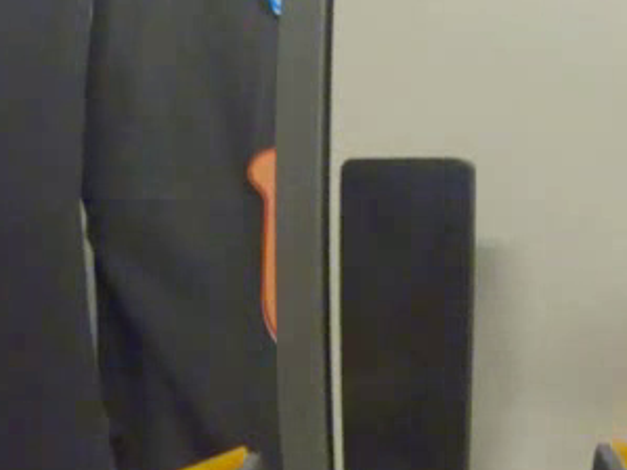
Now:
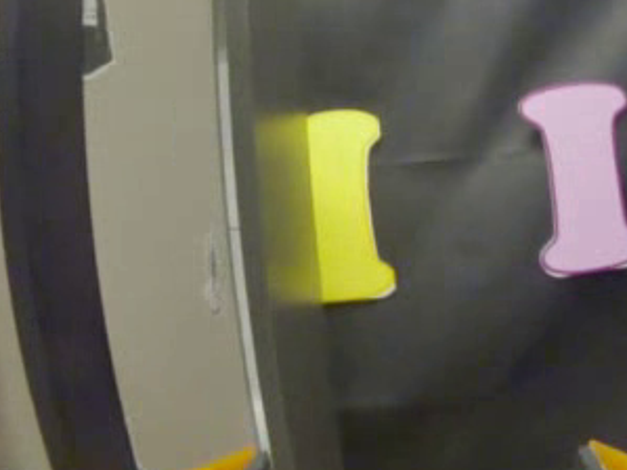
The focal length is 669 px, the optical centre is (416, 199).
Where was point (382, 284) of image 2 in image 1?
out of view
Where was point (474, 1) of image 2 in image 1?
out of view
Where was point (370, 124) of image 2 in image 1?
out of view
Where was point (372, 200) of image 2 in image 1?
out of view
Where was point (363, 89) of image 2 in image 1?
out of view
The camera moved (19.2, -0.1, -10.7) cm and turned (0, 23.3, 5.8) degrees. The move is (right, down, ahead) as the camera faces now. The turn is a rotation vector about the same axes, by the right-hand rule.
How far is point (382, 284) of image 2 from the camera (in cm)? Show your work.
Match in image 1: out of view, so can't triangulate
Depth ≈ 96.6 cm
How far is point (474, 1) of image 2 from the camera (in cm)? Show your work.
Match in image 1: out of view, so can't triangulate
Depth ≈ 98.6 cm
